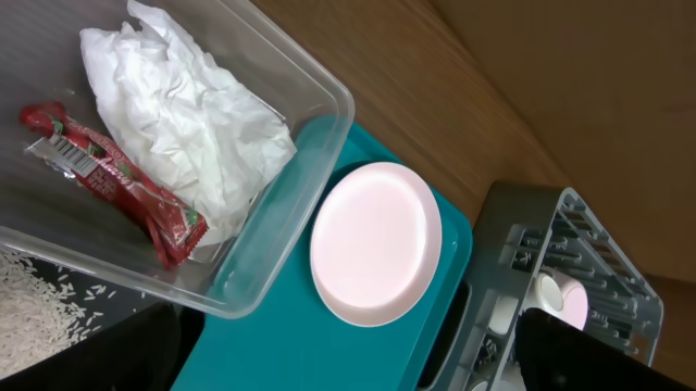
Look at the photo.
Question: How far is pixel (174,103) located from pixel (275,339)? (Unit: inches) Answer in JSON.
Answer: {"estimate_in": 9.6}

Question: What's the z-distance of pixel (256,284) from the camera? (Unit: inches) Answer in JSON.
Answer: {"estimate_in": 11.5}

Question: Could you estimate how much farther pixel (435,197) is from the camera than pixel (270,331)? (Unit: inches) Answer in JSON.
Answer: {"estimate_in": 4.1}

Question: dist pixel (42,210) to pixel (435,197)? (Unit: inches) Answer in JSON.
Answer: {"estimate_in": 15.6}

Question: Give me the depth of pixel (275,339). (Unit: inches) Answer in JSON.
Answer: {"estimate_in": 14.2}

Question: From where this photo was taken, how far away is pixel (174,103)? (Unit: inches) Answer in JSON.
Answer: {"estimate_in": 10.5}

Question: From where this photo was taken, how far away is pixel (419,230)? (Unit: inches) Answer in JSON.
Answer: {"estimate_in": 17.9}

